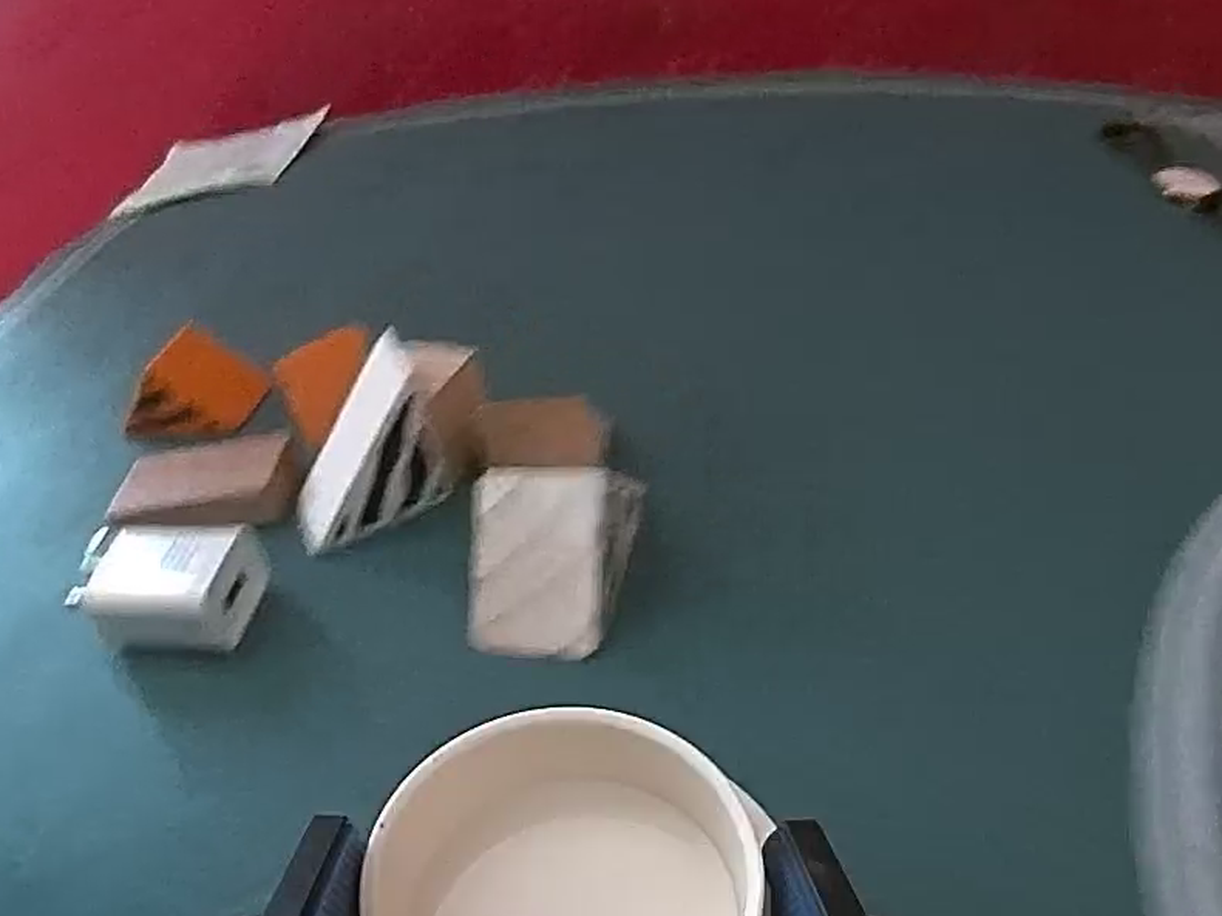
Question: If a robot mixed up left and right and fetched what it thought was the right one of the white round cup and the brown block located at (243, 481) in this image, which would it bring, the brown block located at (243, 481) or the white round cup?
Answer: the brown block

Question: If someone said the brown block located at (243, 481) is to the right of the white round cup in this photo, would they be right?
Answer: no

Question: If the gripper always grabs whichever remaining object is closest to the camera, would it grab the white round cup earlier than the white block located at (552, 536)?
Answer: yes

